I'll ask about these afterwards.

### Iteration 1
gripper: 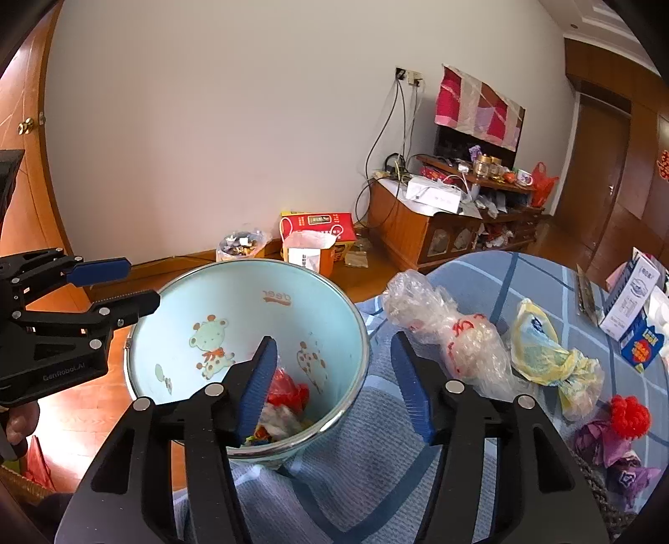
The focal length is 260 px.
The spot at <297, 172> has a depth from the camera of 1212 millimetres.
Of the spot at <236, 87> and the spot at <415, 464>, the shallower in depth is the spot at <415, 464>.
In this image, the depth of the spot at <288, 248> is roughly 1001 millimetres.

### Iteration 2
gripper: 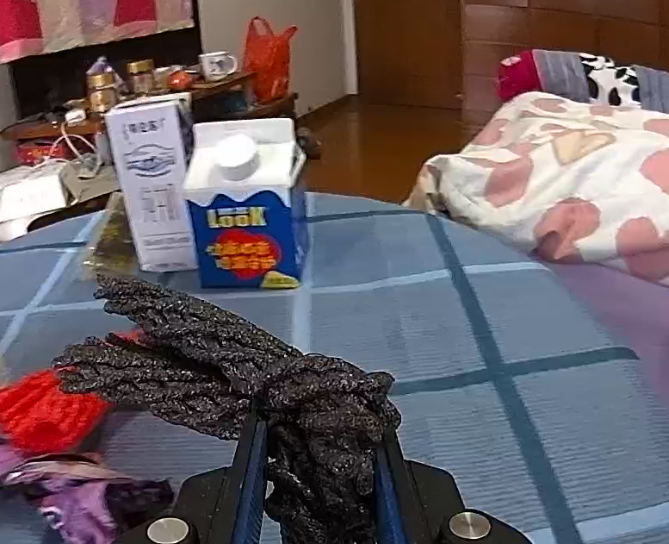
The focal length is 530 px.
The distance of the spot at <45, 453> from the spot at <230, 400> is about 124 millimetres.
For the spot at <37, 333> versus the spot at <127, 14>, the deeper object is the spot at <127, 14>.
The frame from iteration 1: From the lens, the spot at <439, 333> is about 171 millimetres away.
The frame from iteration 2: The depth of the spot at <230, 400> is 130 millimetres.
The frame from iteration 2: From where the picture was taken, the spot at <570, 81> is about 1374 millimetres away.
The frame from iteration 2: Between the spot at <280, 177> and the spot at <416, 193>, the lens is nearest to the spot at <280, 177>.
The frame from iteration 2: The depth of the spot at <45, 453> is 193 millimetres.
